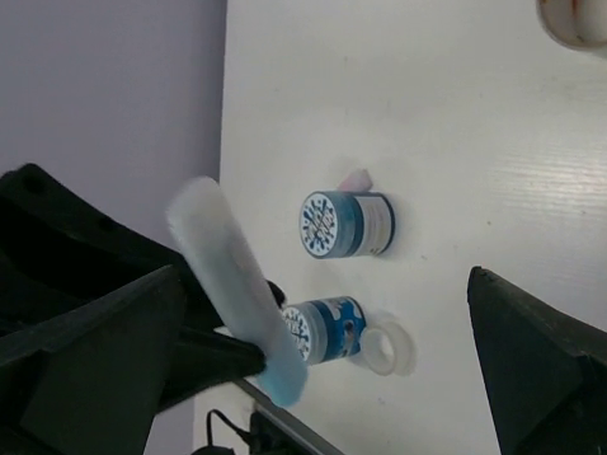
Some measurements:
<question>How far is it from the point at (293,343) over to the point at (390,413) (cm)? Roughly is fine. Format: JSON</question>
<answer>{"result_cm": 33}</answer>
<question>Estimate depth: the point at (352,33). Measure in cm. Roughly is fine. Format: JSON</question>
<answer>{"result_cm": 53}</answer>
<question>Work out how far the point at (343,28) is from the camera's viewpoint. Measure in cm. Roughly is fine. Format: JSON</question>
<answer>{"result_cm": 54}</answer>
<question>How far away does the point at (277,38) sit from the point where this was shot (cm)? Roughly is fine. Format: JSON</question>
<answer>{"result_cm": 65}</answer>
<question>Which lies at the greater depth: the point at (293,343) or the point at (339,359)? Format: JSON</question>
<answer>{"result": "point at (339,359)"}</answer>
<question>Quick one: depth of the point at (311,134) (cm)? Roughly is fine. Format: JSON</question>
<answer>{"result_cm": 59}</answer>
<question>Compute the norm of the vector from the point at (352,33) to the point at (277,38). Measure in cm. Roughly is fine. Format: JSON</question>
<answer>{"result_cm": 16}</answer>
